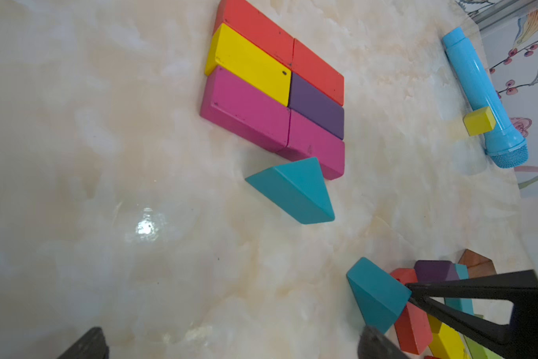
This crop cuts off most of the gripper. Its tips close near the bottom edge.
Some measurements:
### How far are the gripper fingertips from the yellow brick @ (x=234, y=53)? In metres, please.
0.15 metres

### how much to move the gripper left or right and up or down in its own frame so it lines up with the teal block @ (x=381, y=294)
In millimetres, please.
right 109 millimetres, down 64 millimetres

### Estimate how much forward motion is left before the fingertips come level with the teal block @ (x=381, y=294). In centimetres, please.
8 centimetres

